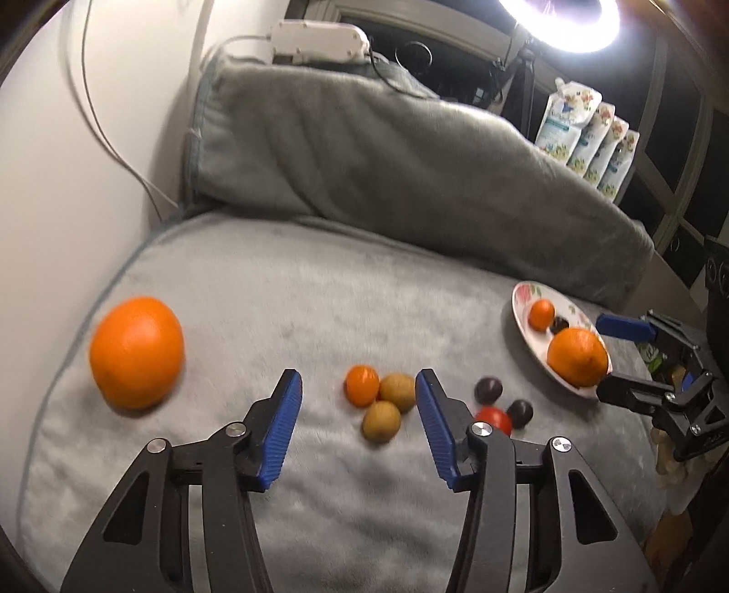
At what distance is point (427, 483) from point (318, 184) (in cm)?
31.7

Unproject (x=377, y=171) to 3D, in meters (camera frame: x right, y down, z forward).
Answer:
(0.022, -0.148, 0.292)

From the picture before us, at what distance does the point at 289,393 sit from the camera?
0.095m

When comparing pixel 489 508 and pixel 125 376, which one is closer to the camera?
pixel 489 508

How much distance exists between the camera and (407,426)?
0.591 ft

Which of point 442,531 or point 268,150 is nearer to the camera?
point 442,531

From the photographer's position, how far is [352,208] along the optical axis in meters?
0.334

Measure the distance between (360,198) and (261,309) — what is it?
184 millimetres

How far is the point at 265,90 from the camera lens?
232 millimetres

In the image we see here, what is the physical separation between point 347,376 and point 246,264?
0.154 m

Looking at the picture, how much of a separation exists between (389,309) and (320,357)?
0.089 m

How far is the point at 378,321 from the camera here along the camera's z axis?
0.817 ft

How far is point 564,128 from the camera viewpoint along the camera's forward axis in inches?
14.55

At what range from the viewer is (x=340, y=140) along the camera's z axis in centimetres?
27.1

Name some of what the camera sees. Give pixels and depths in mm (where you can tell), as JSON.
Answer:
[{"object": "cable", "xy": [103, 137]}, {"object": "thick grey back cushion", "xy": [387, 151], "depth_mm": 274}, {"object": "small orange", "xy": [361, 386], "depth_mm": 182}]

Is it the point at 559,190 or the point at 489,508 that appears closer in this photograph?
the point at 489,508

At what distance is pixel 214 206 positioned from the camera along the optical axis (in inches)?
11.83

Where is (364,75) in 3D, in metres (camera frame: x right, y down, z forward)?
(0.007, -0.255, 0.237)
